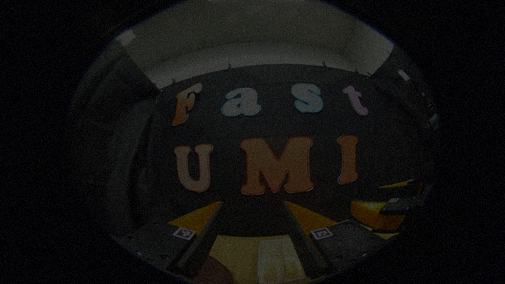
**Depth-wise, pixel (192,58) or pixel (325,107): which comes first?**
Pixel (325,107).

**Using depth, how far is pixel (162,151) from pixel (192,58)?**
0.978 m.

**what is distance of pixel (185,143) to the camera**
0.697 m.

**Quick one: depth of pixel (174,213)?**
0.646 m.

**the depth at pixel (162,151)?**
0.736 m.

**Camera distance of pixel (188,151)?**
0.683 m.

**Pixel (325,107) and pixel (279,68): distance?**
0.447 m.

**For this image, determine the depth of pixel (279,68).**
0.735 m.

